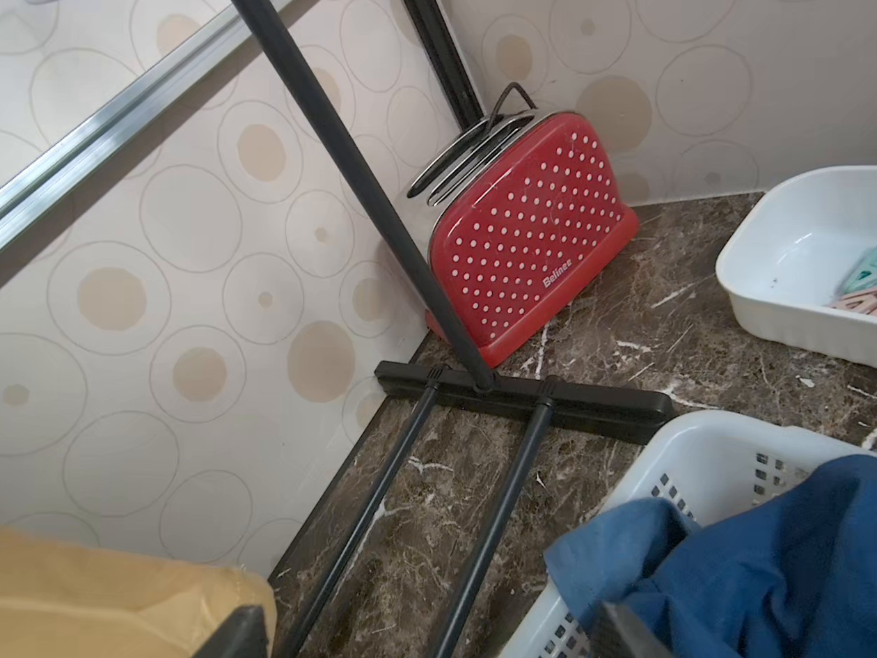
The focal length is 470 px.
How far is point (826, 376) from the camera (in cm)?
38.6
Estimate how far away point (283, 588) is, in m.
0.551
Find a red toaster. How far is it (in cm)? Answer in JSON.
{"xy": [516, 216], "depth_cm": 51.1}
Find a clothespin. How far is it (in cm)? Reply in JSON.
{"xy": [869, 274], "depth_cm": 40.5}
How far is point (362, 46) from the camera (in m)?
0.627
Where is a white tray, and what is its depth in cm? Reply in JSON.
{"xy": [721, 460], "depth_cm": 30.7}
